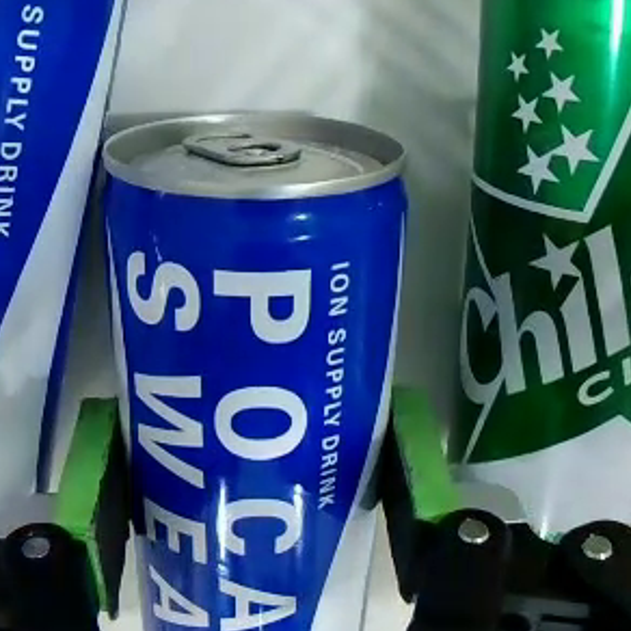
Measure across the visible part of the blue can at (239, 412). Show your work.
Actual size ≈ 4.4 cm
Endpoints: (122, 412), (387, 412)
Apparent size = 387 - 122 = 265 px
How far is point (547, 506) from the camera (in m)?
0.14
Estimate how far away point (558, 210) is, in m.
0.12
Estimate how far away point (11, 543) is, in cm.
10.2
